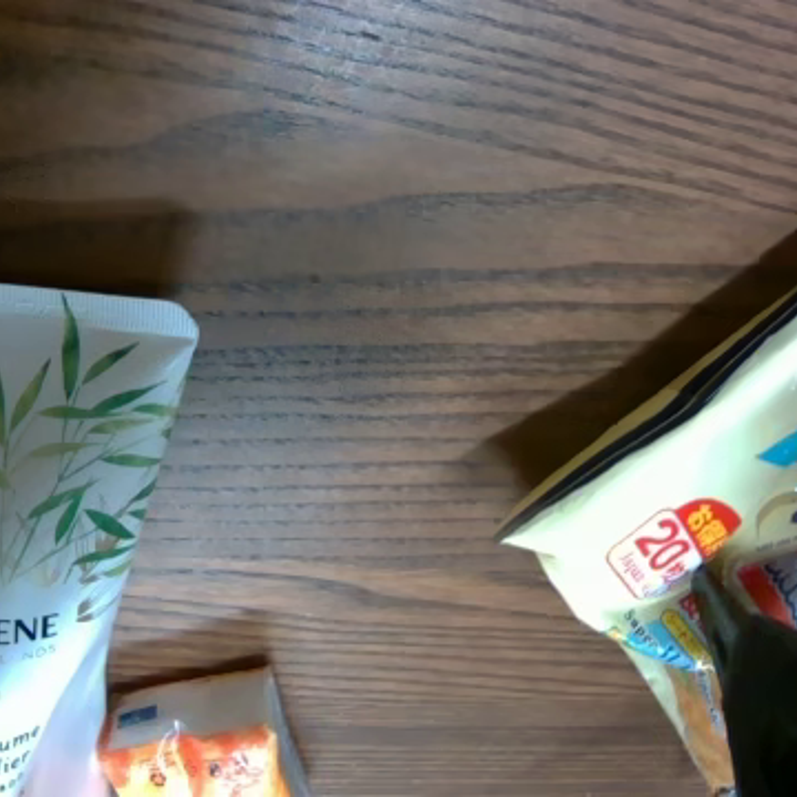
1. Tapping the small orange packet @ 193,742 on its left side as the camera sees it: will that move the small orange packet @ 193,742 away from the white Pantene tube?
A) no
B) yes
B)
2. Which sideways nudge to the small orange packet @ 193,742 is the risky one with the white Pantene tube nearby, right or left from the camera's view?
A) left
B) right
A)
